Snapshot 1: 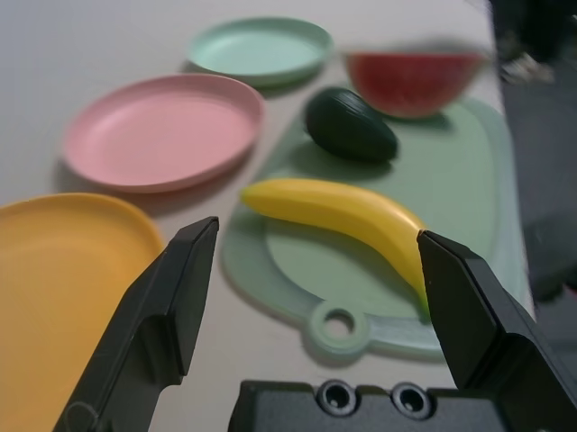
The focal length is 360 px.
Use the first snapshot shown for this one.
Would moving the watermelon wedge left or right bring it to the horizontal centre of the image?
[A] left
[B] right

[A] left

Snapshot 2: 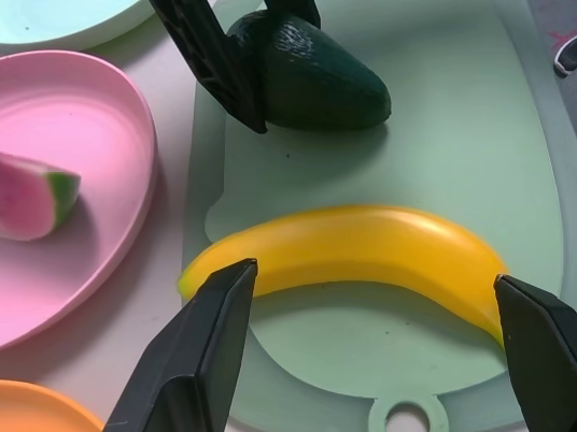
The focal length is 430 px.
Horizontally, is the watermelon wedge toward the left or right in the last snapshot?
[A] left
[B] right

[A] left

